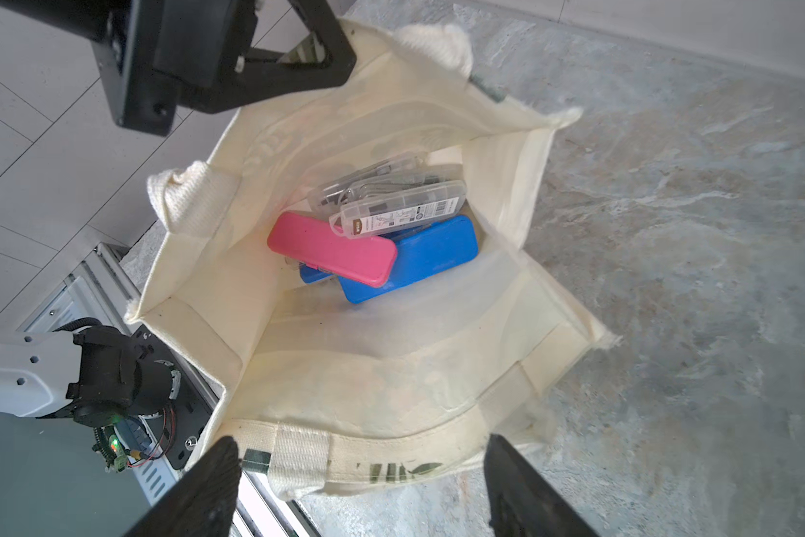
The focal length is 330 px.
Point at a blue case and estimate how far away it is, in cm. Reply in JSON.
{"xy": [428, 257], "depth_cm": 28.5}
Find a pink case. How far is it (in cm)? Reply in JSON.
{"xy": [330, 246], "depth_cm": 27.7}
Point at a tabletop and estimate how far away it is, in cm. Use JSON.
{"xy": [686, 207], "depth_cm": 36.7}
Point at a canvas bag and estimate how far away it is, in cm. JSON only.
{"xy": [383, 367], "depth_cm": 27.3}
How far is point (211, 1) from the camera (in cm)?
9.3
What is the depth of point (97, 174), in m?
0.552
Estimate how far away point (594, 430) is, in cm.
31.8
